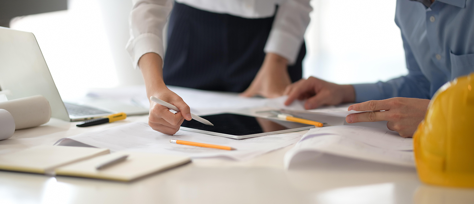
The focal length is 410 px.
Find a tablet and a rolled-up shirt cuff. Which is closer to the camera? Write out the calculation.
Tablet: at (242, 126), depth ≈ 82.0 cm
Rolled-up shirt cuff: at (144, 47), depth ≈ 97.6 cm
Depths: 82.0 < 97.6
Answer: tablet
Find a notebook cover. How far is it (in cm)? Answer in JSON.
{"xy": [123, 167], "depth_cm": 56.2}
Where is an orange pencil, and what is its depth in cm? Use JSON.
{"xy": [201, 144], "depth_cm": 67.7}
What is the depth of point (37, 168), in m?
0.570
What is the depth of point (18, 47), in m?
0.876
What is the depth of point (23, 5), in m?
0.946
